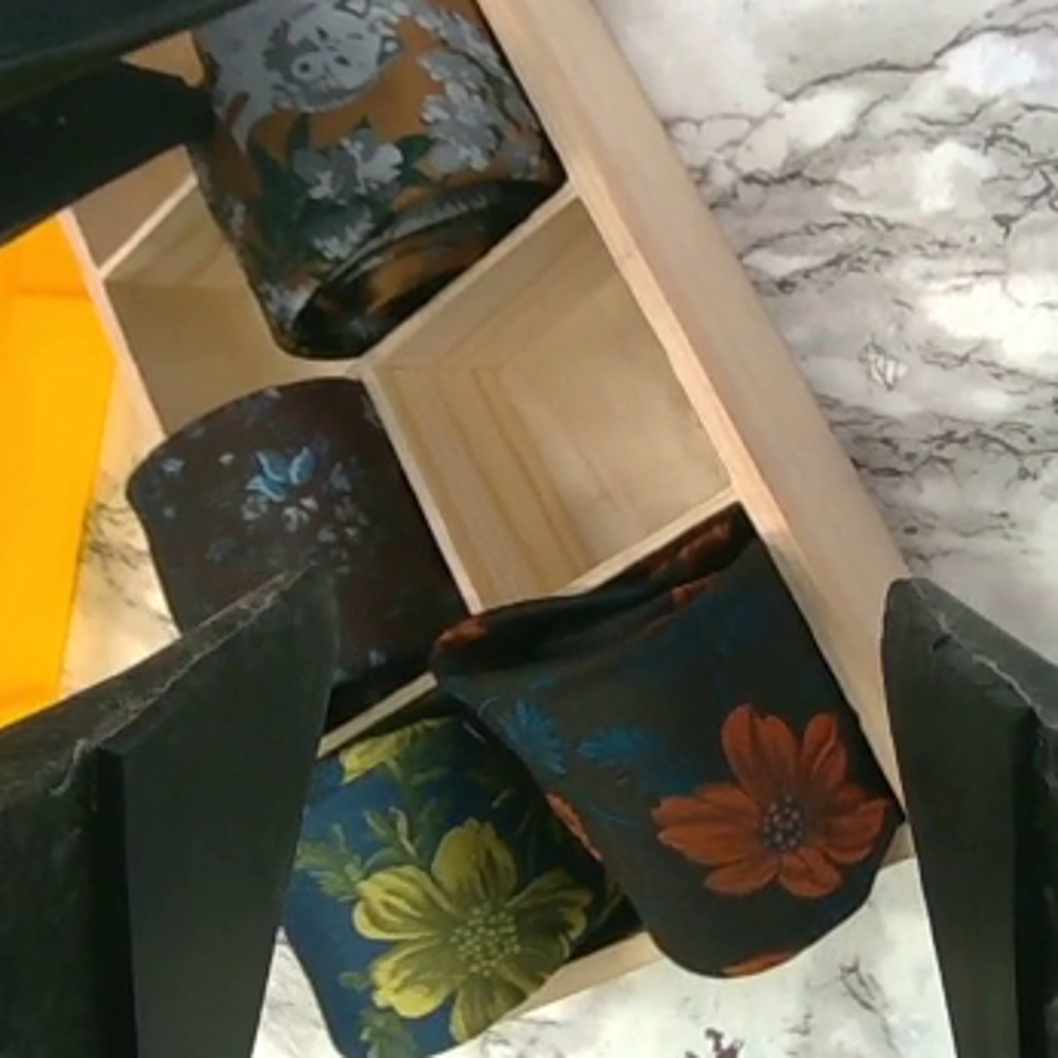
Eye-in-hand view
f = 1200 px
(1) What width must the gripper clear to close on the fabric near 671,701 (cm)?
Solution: 5.8 centimetres.
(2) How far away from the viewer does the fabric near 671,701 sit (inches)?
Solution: 8.4 inches.
